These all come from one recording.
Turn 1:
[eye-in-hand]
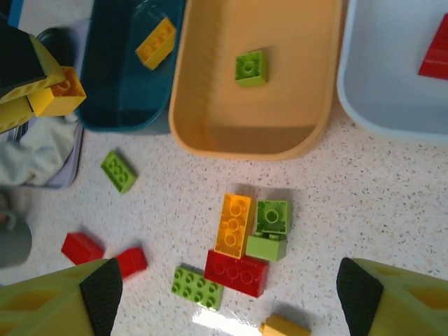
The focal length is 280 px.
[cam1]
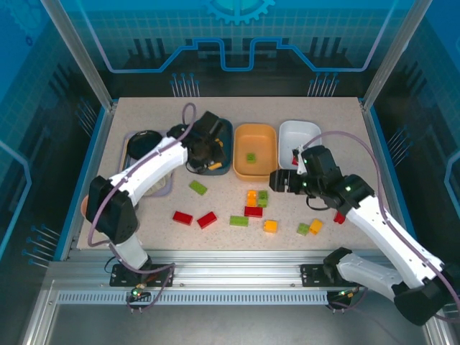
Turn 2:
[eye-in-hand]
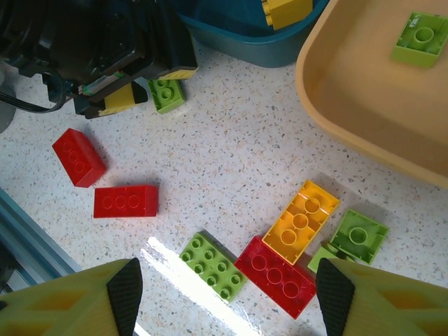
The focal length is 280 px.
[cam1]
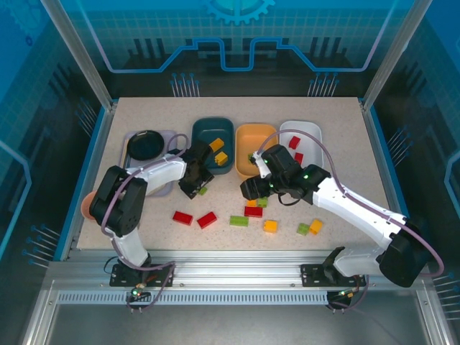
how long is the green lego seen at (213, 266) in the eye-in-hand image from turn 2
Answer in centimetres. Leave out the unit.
6.1

